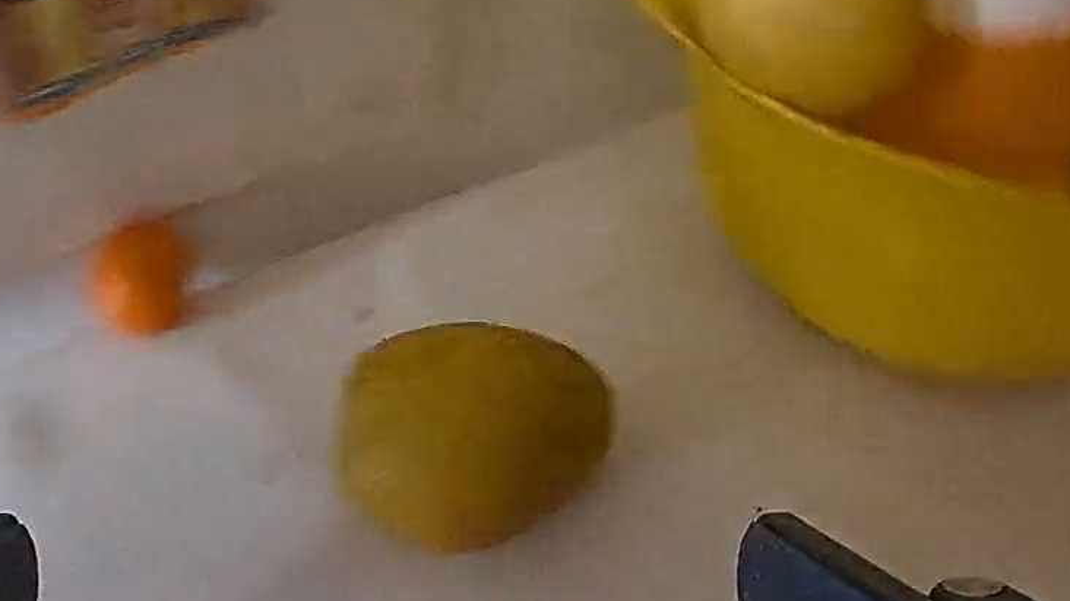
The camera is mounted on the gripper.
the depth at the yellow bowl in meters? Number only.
0.232

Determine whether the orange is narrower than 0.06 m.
yep

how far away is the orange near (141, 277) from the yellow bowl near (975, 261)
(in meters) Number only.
0.228

